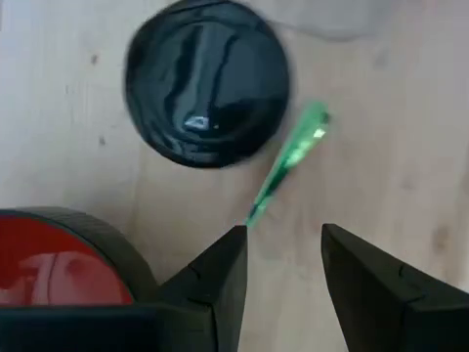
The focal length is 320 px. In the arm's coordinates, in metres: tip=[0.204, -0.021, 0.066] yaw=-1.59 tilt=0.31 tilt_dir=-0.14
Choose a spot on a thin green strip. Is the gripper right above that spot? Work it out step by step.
Thin green strip: pixel (287, 164)
Going straight down, the gripper lands at: (265, 207)
Offset right in the picture ≈ 0.014 m
Offset up in the picture ≈ 0.025 m
Picture right, in the arm's axes = (cos(yaw), sin(yaw)) = (cos(-1.59), sin(-1.59)) = (-0.019, -1.000)
Picture up, in the arm's axes = (-sin(yaw), cos(yaw)) = (1.000, -0.019)
Move = offset right · picture right + offset up · picture up = 0.014 · (-0.019, -1.000) + 0.025 · (1.000, -0.019) = (0.025, -0.014) m
Goal = tip + move = (0.204, -0.021) + (0.025, -0.014) = (0.229, -0.035) m
Length of the move = √(0.025² + (-0.014)²) = 0.029 m
Lined up (within 0.02 m)? 0.029 ≥ 0.02, so no
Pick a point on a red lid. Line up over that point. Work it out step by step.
Red lid: pixel (25, 259)
Going straight down, the gripper lands at: (265, 207)
Offset right in the picture ≈ -0.114 m
Offset up in the picture ≈ -0.019 m
Picture right, in the arm's axes = (cos(yaw), sin(yaw)) = (cos(-1.59), sin(-1.59)) = (-0.019, -1.000)
Picture up, in the arm's axes = (-sin(yaw), cos(yaw)) = (1.000, -0.019)
Move = offset right · picture right + offset up · picture up = -0.114 · (-0.019, -1.000) + (-0.019) · (1.000, -0.019) = (-0.017, 0.114) m
Goal = tip + move = (0.204, -0.021) + (-0.017, 0.114) = (0.187, 0.093) m
Length of the move = √((-0.017)² + 0.114²) = 0.115 m
Lined up before the move (within 0.02 m)? 0.115 ≥ 0.02, so no
